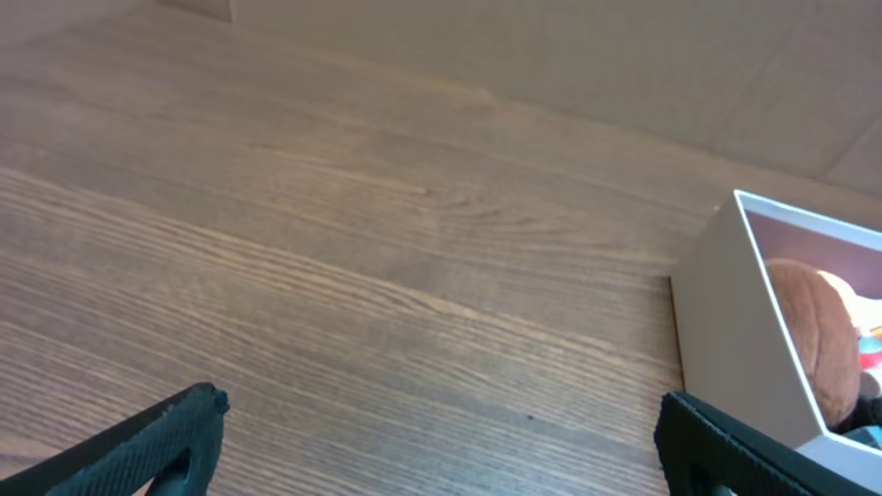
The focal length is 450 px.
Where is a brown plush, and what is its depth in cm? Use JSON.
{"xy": [809, 302], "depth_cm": 25.2}
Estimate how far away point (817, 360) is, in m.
0.23
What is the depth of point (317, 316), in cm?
29.4
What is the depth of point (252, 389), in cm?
25.0
